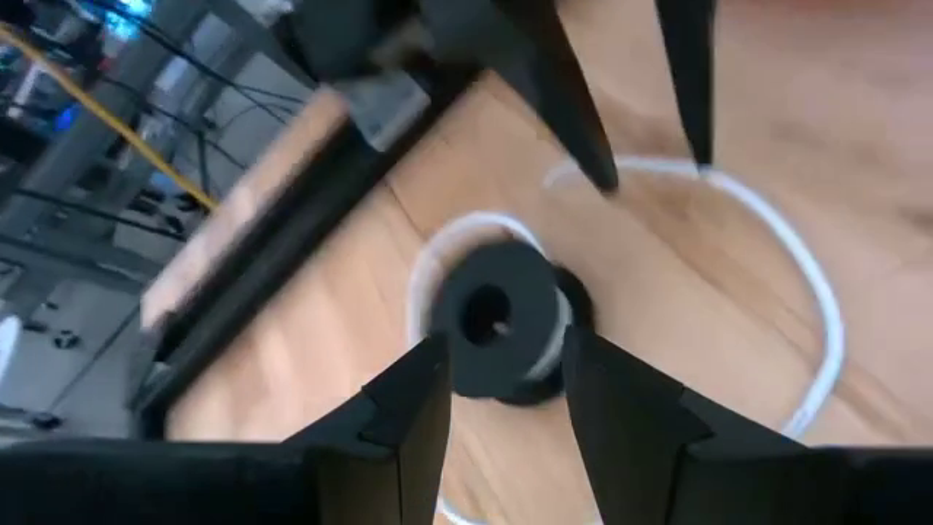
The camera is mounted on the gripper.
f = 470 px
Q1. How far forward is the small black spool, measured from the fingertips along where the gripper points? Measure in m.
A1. approx. 0.089 m

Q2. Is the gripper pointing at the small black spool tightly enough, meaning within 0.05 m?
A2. yes

